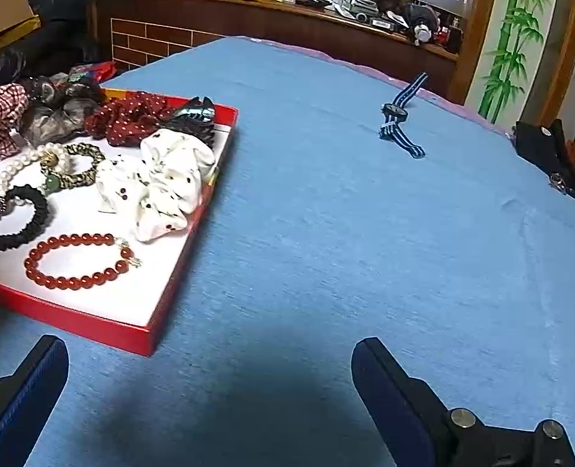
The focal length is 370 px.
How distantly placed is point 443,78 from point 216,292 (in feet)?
2.717

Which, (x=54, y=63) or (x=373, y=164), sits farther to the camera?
(x=54, y=63)

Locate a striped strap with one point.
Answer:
(399, 118)

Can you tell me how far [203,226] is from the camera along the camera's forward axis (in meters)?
0.261

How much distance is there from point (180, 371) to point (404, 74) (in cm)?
85.3

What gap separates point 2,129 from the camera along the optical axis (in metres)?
0.246

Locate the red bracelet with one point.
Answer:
(73,283)

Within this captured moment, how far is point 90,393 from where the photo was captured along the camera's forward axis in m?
0.152

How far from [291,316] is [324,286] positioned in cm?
3.6

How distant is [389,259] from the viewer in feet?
0.916

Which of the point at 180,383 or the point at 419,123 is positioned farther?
the point at 419,123

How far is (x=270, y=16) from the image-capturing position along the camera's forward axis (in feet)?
2.635

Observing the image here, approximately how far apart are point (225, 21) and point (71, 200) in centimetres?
81.6

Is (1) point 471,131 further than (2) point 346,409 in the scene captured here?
Yes

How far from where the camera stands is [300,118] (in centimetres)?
44.0

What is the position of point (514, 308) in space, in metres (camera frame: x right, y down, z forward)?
(0.203, 0.063, 0.270)

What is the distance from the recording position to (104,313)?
185 millimetres

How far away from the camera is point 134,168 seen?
0.786 feet

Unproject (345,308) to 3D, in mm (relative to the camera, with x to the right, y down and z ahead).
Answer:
(39, 48, 233)
